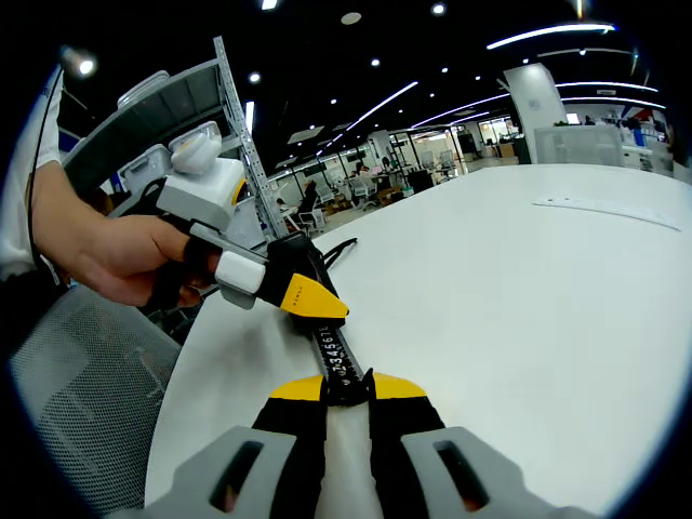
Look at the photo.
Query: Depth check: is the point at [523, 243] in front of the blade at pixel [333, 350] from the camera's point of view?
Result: No
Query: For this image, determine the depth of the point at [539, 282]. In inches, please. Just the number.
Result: 5.4
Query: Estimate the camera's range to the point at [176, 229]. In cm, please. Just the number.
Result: 13.6
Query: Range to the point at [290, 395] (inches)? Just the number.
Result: 3.2
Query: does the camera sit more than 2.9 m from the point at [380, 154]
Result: Yes
